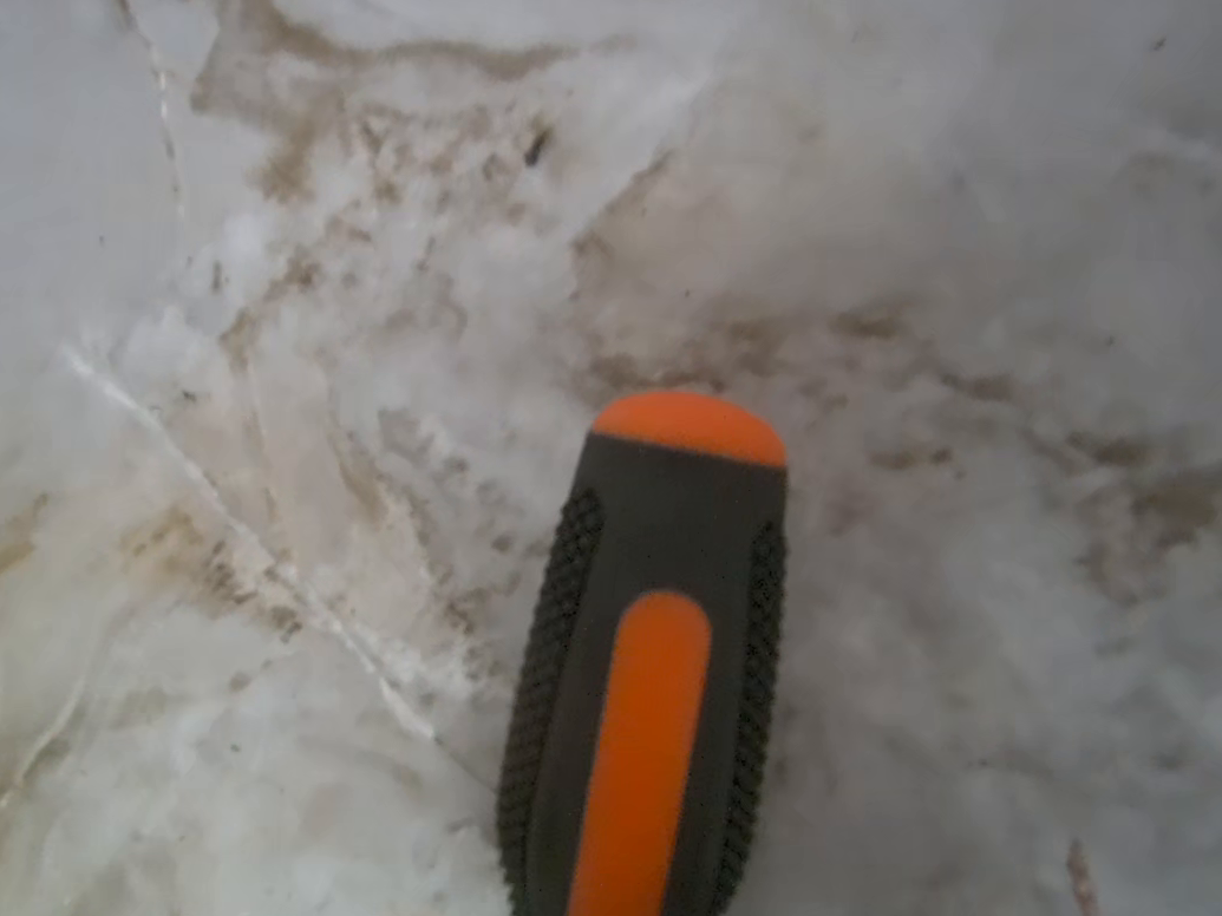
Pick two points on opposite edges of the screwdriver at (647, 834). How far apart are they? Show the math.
Physical size ~ 2.8 cm
Opposite edges: (497, 810), (748, 851)
Size in the image = sqrt((748 - 497)**2 + (851 - 810)**2) = 254 px
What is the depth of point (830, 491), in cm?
10.4
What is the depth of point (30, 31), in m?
0.133
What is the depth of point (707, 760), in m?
0.080
